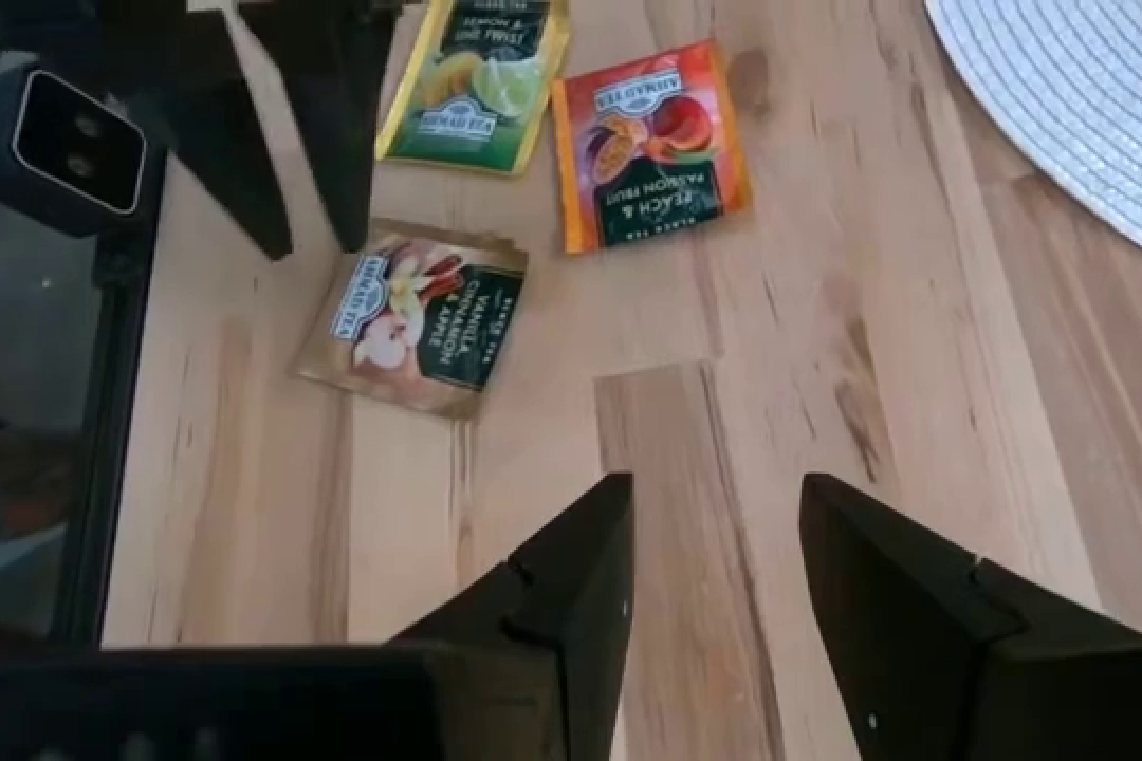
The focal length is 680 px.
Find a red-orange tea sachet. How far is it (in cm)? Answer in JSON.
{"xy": [648, 144], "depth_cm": 24.1}
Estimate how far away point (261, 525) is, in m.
0.234
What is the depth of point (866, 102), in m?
0.234
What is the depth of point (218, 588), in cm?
23.0
